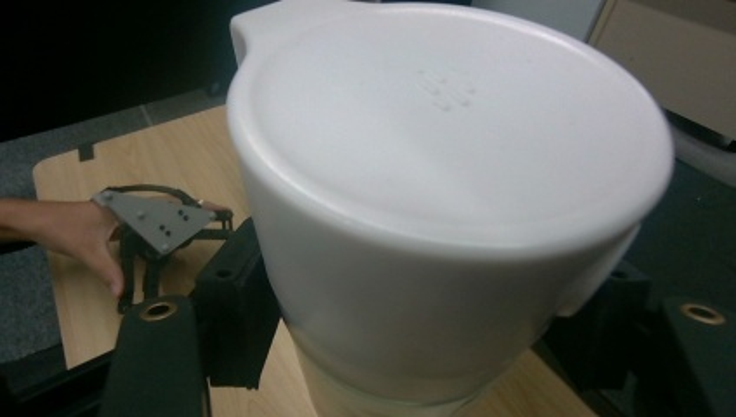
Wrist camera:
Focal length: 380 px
**Question:** Find the distance between point 691,117 and the camera. (Unit: cm) Just the number.
**Answer:** 119.2

**Question:** Could you estimate how far point 379,223 is from the camera? (Unit: cm) Just the number.
**Answer:** 4.4

**Question:** Is it point 604,28 or point 377,141 that's farther from the camera?
**Answer:** point 604,28

**Question:** In this picture, how far from the camera is point 424,91? (Unit: cm) Just the number.
**Answer:** 6.2

**Question:** Could you estimate how far point 295,379 is from the camera? (Unit: cm) Just the number.
**Answer:** 35.1

**Question:** depth of point 25,280
(Unit: cm) Just the number.
**Answer:** 119.6

